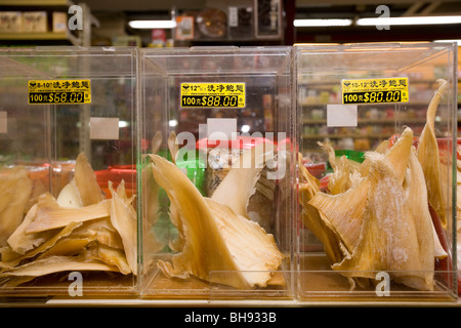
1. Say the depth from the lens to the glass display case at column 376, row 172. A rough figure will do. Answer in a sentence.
The depth of the glass display case at column 376, row 172 is 104 cm.
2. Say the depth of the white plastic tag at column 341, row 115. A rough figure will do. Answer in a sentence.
The depth of the white plastic tag at column 341, row 115 is 113 cm.
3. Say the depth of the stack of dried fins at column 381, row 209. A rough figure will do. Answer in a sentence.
The depth of the stack of dried fins at column 381, row 209 is 104 cm.
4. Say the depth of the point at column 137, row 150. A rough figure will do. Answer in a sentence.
The depth of the point at column 137, row 150 is 111 cm.
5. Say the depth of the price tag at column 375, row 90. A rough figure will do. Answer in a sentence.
The depth of the price tag at column 375, row 90 is 111 cm.
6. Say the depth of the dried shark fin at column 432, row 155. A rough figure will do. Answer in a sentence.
The depth of the dried shark fin at column 432, row 155 is 109 cm.
